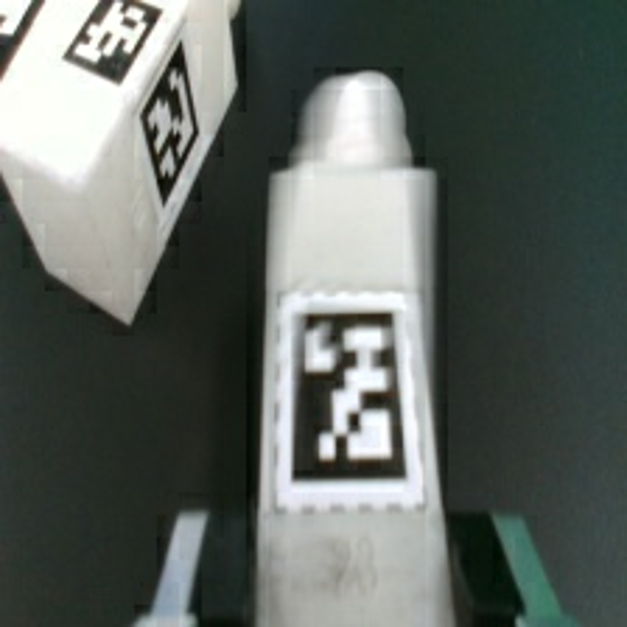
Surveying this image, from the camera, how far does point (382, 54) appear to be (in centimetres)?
16.1

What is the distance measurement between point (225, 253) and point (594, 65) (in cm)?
13.3

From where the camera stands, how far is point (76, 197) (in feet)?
0.341

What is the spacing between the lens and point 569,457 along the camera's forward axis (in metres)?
0.107

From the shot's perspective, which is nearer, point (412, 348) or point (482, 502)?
point (412, 348)

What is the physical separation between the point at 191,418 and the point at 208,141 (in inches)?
2.30

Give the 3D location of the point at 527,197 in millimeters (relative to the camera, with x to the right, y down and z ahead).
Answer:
(64, -19, 135)

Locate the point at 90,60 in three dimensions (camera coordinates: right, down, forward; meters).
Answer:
(-0.061, -0.037, 0.118)

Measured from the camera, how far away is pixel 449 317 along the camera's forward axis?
121 mm

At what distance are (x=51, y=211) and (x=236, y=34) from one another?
8.0 centimetres

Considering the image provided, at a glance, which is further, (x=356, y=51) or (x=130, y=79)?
(x=356, y=51)

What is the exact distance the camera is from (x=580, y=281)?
12.4 cm

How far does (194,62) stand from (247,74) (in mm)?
28

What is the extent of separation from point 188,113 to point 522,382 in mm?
104

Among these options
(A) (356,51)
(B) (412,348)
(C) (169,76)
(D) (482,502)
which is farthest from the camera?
(A) (356,51)

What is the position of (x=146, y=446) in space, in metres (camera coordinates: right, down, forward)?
(-0.042, 0.019, 0.110)

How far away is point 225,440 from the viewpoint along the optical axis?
4.34 inches

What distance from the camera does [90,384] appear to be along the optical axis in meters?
0.117

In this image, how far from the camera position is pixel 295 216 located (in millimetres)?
77

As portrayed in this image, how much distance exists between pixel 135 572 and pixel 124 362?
3.4 centimetres

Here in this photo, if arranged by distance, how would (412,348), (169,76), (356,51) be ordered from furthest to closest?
(356,51), (169,76), (412,348)

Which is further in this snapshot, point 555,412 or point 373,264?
point 555,412

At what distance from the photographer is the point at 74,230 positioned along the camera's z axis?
11.2 centimetres
